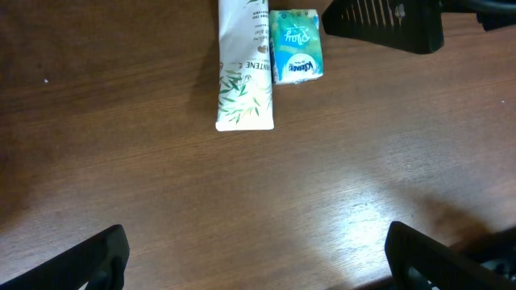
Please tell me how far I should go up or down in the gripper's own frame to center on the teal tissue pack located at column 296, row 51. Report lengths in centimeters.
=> 3.9 up
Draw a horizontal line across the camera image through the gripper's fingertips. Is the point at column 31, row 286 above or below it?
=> below
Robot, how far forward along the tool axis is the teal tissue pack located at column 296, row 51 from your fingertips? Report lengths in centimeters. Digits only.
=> 22.8
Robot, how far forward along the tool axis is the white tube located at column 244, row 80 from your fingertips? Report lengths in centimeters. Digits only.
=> 19.4
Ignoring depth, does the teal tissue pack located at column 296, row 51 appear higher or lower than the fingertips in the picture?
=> higher
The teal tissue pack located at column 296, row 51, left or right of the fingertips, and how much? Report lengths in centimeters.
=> 4.1 right
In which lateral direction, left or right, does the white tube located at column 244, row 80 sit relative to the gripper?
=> left
